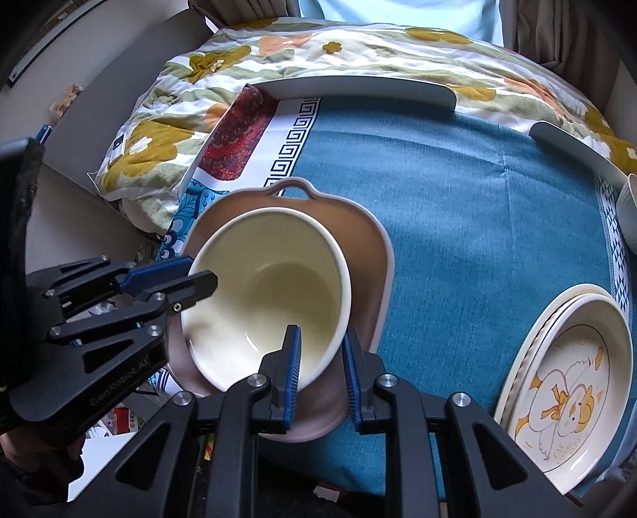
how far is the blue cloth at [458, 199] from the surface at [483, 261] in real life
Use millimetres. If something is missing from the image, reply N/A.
About 60 mm
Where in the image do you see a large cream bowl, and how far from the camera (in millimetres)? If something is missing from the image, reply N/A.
[267, 295], 164 mm
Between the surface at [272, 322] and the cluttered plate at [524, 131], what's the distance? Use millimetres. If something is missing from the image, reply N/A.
N/A
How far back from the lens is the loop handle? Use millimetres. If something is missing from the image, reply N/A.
About 150 mm
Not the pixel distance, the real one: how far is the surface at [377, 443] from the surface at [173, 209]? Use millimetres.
About 597 mm
